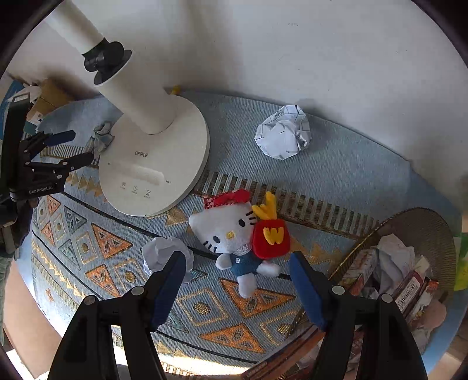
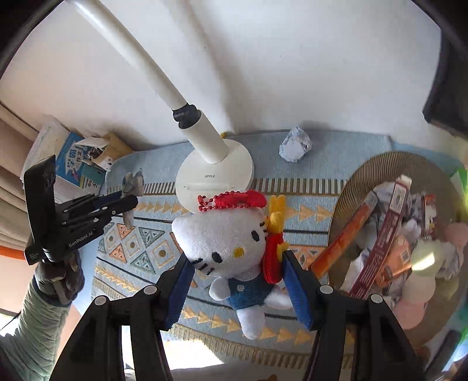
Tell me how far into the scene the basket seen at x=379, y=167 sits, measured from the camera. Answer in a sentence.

The estimated depth of the basket seen at x=379, y=167 from the camera is 18.5 cm.

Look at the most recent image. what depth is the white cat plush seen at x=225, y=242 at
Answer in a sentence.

The estimated depth of the white cat plush seen at x=225, y=242 from the camera is 9.7 cm.

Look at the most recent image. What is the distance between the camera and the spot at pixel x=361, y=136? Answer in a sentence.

By my estimate, the spot at pixel x=361, y=136 is 25.4 cm from the camera.

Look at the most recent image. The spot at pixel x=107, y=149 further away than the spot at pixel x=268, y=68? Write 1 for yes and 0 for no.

1

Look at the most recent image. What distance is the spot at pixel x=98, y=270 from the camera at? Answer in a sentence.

By my estimate, the spot at pixel x=98, y=270 is 33.3 cm from the camera.

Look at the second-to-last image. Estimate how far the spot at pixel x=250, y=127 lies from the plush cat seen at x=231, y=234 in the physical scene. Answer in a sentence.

As the crow flies, the plush cat seen at x=231, y=234 to the spot at pixel x=250, y=127 is 11.6 cm.

